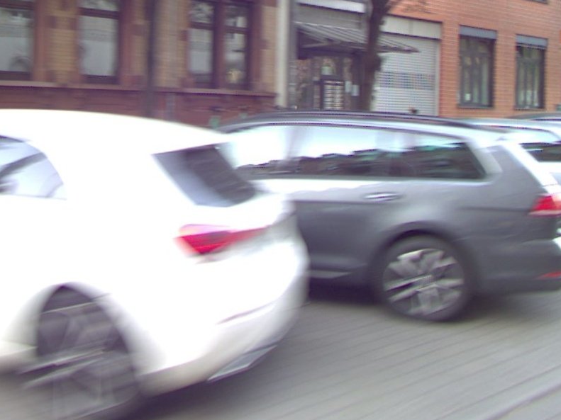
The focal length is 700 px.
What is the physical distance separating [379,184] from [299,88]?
15944 mm

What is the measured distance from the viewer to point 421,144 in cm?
552

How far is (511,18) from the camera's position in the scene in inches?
996

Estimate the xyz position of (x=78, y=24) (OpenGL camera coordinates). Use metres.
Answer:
(-4.71, 4.19, -15.76)

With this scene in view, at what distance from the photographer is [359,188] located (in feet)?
18.0

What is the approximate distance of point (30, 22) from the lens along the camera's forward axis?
12.5 metres

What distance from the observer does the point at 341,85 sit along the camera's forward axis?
19507 millimetres

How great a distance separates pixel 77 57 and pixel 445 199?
9.52 m

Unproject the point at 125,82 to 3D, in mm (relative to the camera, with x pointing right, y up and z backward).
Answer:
(-3163, 2505, -14051)

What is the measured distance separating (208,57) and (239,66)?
1263 millimetres

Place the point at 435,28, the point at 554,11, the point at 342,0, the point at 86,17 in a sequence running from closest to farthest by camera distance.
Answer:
the point at 86,17, the point at 342,0, the point at 435,28, the point at 554,11

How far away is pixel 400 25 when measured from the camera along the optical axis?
20999mm

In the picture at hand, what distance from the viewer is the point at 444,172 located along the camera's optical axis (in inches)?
215

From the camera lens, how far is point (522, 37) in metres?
25.9

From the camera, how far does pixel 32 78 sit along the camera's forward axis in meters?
12.3

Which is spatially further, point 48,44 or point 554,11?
point 554,11

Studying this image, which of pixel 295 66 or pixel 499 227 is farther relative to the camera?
pixel 295 66

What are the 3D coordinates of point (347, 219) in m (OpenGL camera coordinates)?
(0.48, -0.06, -5.48)

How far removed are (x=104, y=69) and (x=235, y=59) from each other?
4.01 m

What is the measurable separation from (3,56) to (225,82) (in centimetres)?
612

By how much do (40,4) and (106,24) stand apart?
8.24ft

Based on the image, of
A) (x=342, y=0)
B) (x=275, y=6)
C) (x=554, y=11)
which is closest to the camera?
(x=275, y=6)
